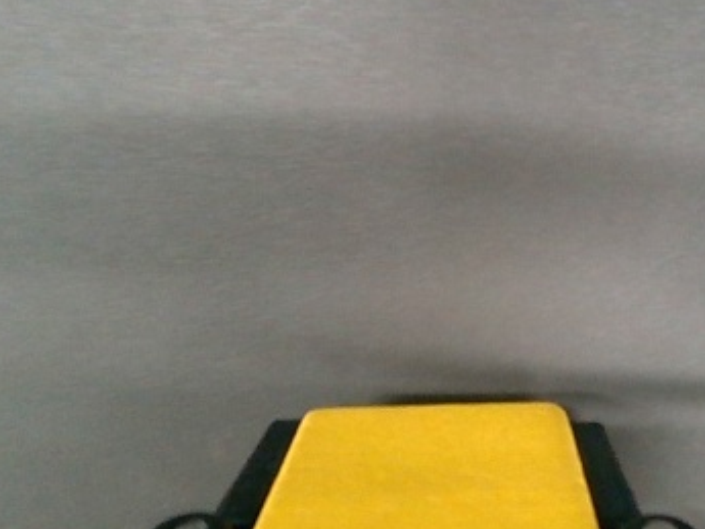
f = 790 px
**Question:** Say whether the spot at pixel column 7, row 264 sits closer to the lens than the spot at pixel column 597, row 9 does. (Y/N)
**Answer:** N

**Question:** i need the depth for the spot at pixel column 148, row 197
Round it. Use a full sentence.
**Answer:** The spot at pixel column 148, row 197 appears at a camera distance of 0.17 m.

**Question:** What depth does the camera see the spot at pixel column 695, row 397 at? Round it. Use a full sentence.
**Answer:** Measured from the camera, the spot at pixel column 695, row 397 is 0.16 m away.

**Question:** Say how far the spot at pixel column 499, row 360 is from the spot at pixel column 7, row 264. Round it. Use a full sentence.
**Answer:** The spot at pixel column 499, row 360 and the spot at pixel column 7, row 264 are 0.11 m apart.

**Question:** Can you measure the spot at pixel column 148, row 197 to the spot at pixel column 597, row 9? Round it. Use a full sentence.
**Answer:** The vector from the spot at pixel column 148, row 197 to the spot at pixel column 597, row 9 has a length of 0.10 m.

